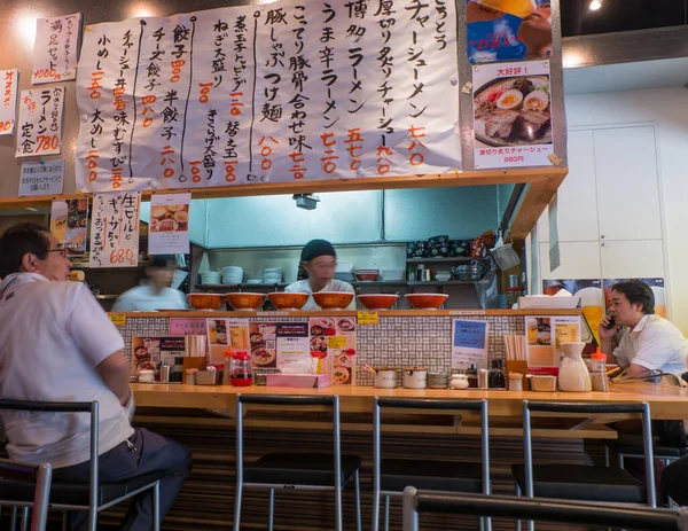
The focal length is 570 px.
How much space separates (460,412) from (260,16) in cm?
246

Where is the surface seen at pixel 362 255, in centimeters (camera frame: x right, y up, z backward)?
(22, 12, -659)

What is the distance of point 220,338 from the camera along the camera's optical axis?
9.88ft

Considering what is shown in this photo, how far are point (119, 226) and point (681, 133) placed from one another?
547 cm

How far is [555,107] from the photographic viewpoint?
281 cm

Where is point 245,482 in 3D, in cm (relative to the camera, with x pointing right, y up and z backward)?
(-37, -81, -213)

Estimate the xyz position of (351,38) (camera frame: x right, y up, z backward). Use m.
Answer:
(0.04, 1.24, -3.09)

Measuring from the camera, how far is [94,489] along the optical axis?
182cm

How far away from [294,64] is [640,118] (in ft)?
14.3

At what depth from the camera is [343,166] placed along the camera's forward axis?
118 inches

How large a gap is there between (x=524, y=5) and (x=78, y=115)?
2671mm

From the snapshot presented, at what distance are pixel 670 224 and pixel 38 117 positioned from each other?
5619 millimetres

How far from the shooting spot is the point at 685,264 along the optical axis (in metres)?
5.61

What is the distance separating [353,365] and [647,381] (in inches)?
71.9

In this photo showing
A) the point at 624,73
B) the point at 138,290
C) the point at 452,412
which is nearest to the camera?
the point at 452,412

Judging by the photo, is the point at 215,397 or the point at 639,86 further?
the point at 639,86

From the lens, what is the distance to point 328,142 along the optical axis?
3.04 m

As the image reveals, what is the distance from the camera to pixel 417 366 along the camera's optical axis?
111 inches

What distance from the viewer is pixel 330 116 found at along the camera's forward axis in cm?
305

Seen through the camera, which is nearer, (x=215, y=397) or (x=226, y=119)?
(x=215, y=397)

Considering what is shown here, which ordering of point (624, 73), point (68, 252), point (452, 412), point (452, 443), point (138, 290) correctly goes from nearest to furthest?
point (452, 412)
point (452, 443)
point (68, 252)
point (138, 290)
point (624, 73)

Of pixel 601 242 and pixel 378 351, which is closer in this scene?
pixel 378 351

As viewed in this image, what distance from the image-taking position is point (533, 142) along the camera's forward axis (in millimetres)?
2781
